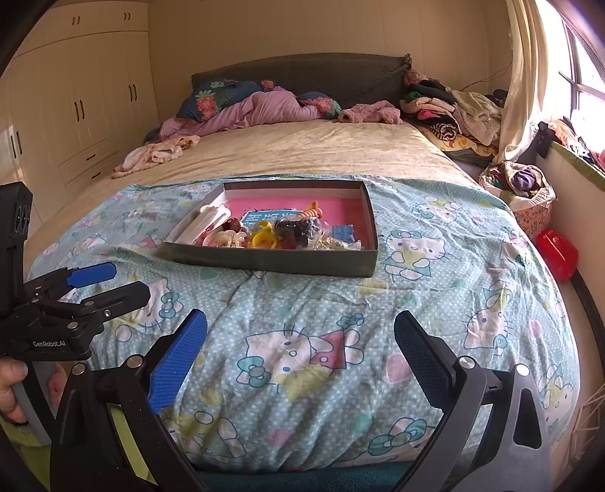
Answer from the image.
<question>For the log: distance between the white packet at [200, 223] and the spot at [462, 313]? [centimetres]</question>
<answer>38.1</answer>
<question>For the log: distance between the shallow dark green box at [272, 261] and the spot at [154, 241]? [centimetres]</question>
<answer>26.1</answer>
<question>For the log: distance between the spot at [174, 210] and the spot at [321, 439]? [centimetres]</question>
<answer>49.7</answer>
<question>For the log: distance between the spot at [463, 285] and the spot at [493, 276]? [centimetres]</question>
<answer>6.8</answer>
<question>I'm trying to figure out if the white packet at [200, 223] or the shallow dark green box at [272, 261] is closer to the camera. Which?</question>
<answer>shallow dark green box</answer>
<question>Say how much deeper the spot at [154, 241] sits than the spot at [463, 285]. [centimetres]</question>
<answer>13.3</answer>
